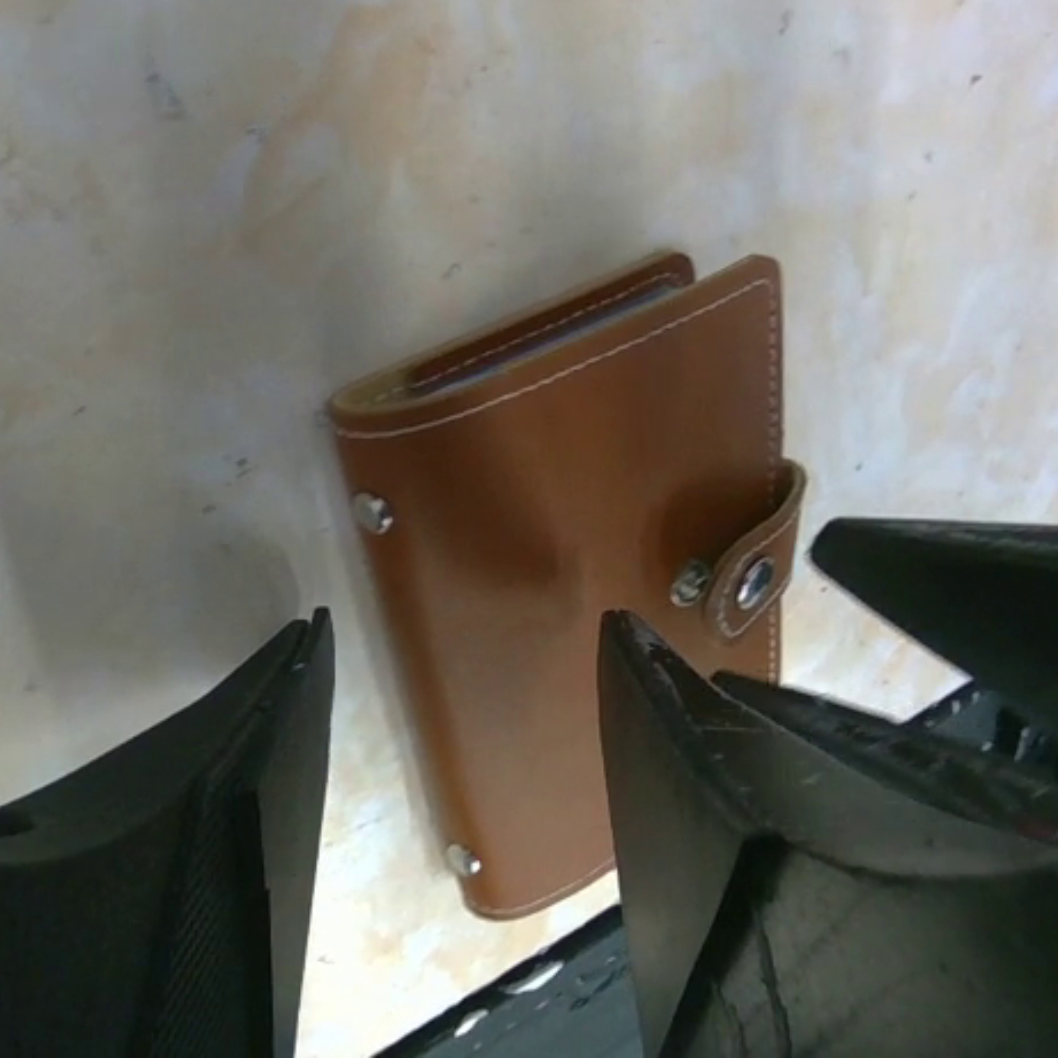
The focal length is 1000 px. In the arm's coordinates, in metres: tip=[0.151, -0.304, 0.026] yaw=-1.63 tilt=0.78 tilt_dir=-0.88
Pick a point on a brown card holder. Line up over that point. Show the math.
Brown card holder: pixel (577, 483)
Going straight down, the gripper lands at: (454, 631)
Gap right in the image ≈ 0.021 m
Gap up in the image ≈ 0.021 m
Image right, in the arm's axes = (cos(yaw), sin(yaw)) = (cos(-1.63), sin(-1.63)) = (-0.059, -0.998)
Image up, in the arm's axes = (-sin(yaw), cos(yaw)) = (0.998, -0.059)
Move = gap right × image right + gap up × image up = 0.021 × (-0.059, -0.998) + 0.021 × (0.998, -0.059) = (0.020, -0.022) m
New position = tip + move = (0.151, -0.304) + (0.020, -0.022) = (0.171, -0.326) m
Length of the move = √(0.020² + (-0.022)²) = 0.030 m
Lined up to begin with (within 0.02 m)? 0.030 ≥ 0.02, so no
